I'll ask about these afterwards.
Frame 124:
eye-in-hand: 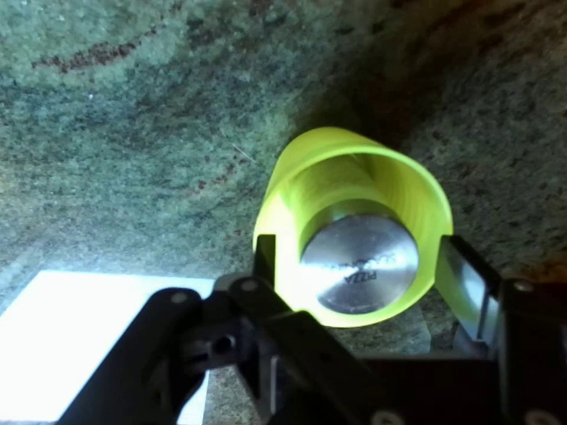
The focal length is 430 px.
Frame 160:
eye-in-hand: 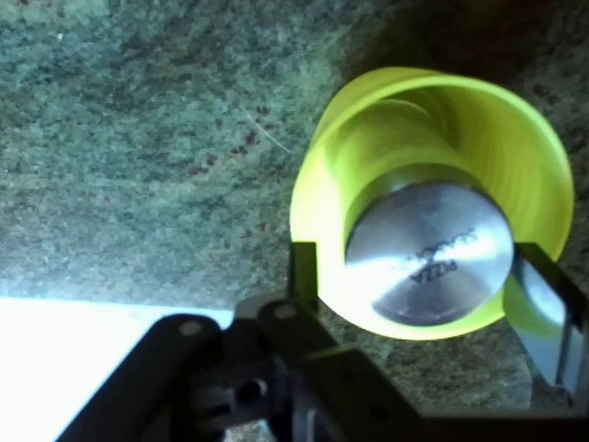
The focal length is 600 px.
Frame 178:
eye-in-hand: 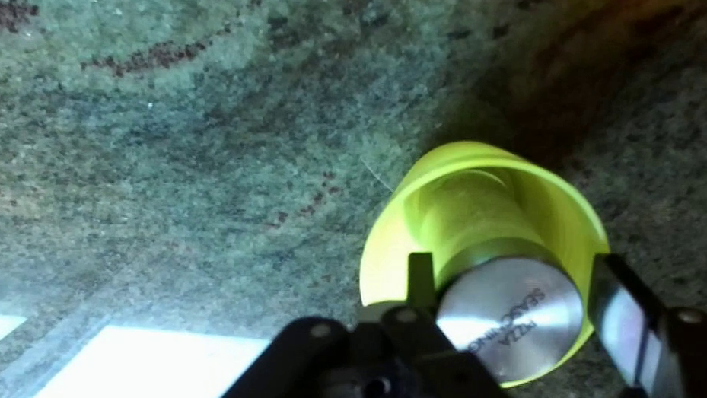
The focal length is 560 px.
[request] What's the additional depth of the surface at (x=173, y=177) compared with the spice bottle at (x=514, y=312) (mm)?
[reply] 105mm
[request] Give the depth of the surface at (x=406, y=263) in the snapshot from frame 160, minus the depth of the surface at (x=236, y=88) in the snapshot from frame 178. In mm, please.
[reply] -87mm
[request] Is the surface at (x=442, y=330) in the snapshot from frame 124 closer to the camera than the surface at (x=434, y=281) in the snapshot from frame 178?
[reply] no
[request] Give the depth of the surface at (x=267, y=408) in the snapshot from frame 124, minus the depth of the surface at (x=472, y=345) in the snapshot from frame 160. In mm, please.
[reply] -174mm
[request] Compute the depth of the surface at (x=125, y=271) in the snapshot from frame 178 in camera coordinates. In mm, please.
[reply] 271mm
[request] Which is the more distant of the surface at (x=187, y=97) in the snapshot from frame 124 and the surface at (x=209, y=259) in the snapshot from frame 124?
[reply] the surface at (x=209, y=259) in the snapshot from frame 124
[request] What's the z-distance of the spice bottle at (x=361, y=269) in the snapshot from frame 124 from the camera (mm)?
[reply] 159mm
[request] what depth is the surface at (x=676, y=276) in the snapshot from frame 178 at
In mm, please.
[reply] 245mm
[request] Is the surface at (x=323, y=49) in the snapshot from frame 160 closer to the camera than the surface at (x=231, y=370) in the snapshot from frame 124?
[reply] yes
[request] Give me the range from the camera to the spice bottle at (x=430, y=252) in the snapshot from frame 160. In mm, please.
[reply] 152mm
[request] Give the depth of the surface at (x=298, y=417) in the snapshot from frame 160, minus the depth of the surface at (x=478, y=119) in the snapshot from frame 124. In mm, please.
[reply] -135mm
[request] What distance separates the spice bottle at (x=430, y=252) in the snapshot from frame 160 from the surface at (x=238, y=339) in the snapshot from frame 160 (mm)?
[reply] 57mm
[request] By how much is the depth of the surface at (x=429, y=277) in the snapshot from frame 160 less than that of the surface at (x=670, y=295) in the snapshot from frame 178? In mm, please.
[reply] 94mm
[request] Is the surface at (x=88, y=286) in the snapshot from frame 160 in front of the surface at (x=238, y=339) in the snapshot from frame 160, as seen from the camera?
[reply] no
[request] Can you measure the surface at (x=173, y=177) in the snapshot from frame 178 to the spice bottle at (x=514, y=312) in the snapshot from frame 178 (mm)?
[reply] 167mm
